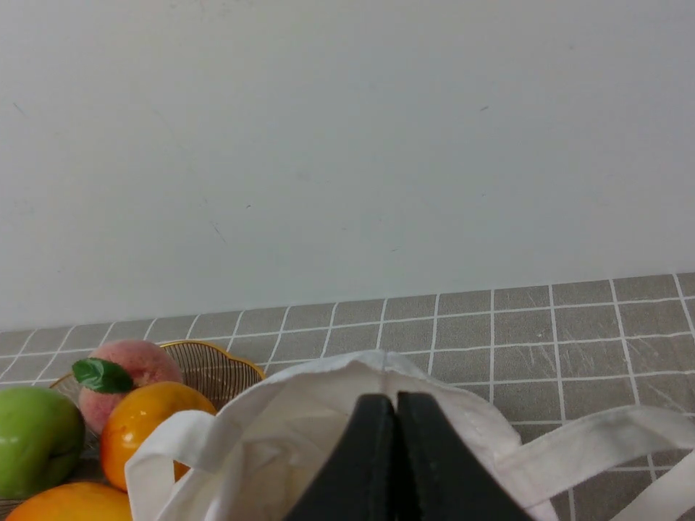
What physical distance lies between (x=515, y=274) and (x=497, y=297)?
2.6cm

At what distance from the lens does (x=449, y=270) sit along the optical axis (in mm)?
592

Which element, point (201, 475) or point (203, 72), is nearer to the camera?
point (201, 475)

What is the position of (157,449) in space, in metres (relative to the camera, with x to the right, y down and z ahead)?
(-0.093, 0.093, 0.323)

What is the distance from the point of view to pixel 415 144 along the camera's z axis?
0.510m

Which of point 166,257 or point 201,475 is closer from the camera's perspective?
point 201,475

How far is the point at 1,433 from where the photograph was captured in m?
0.394

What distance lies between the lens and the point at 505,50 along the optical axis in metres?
0.458

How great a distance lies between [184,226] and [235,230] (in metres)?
0.046

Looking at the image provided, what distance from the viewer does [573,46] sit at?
45.2 cm

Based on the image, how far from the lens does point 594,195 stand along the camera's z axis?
0.531 meters

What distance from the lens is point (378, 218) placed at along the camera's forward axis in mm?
565

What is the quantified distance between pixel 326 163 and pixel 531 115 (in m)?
0.164

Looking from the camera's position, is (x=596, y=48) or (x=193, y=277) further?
(x=193, y=277)

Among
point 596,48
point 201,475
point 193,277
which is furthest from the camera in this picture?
point 193,277

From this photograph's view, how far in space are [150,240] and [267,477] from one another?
0.297 m

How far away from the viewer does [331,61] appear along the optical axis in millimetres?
476

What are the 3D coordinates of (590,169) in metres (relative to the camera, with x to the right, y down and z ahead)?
(0.191, -0.072, 0.515)

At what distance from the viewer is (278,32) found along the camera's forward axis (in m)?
0.466

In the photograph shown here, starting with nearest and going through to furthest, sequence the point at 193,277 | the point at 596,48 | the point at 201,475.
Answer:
the point at 201,475 → the point at 596,48 → the point at 193,277

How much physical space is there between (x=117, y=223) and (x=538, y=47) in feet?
1.256

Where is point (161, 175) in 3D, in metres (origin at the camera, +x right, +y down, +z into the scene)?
(-0.157, -0.072, 0.557)

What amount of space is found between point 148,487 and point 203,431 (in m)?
0.044
